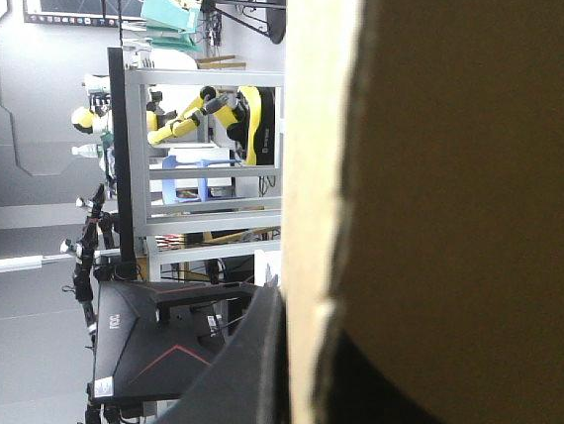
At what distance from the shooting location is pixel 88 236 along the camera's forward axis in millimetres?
1994

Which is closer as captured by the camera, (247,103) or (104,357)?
(104,357)

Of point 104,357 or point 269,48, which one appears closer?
point 104,357

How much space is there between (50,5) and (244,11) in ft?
8.536

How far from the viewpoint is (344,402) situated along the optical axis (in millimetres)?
71

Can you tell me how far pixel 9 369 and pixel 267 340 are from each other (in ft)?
14.065

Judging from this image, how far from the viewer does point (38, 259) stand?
2.224 meters

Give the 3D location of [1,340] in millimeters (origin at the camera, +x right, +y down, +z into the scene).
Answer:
(-2216, 1012, 3964)

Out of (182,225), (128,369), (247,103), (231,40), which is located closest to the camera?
(128,369)

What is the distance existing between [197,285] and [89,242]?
0.602m

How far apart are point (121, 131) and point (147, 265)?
0.577 meters

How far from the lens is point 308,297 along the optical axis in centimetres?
9.2

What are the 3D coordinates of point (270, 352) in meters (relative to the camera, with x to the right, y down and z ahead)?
(-0.002, 0.025, 0.087)

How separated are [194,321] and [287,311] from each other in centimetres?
155.0

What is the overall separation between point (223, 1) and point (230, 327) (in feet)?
8.349

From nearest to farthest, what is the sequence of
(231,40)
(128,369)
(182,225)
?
(128,369), (182,225), (231,40)

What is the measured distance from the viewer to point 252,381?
0.078 meters

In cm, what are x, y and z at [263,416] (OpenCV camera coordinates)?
(-0.2, 2.8, 6.8)

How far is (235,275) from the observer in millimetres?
2331

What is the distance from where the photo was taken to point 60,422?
10.897 feet

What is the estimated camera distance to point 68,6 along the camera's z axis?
5.195 meters

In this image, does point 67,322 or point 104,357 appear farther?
point 67,322

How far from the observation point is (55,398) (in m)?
3.489
